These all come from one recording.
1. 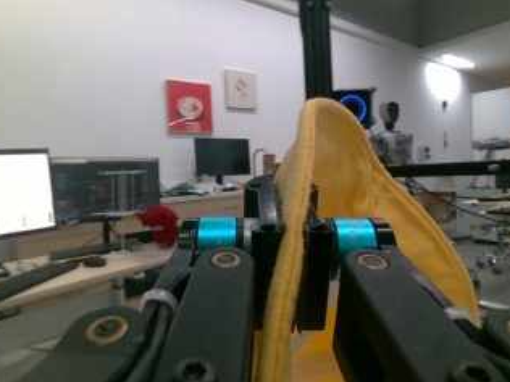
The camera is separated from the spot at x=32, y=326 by 1.55 m.
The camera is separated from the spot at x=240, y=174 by 3.60 m.
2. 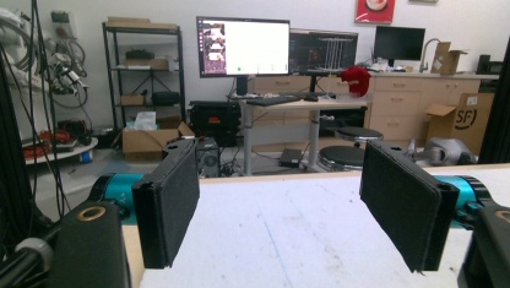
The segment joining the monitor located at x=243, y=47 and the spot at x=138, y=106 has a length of 1.59 m.
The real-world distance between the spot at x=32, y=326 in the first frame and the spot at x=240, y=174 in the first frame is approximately 2.36 m.
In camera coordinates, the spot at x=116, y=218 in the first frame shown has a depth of 1.71 m.
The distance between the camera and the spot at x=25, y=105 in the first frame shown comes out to 2.61 m.
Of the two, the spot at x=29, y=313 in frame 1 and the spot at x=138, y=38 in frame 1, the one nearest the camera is the spot at x=29, y=313 in frame 1.
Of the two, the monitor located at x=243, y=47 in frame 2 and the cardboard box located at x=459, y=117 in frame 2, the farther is the cardboard box.
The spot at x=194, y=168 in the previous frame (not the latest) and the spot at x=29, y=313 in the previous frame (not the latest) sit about 2.14 m from each other.
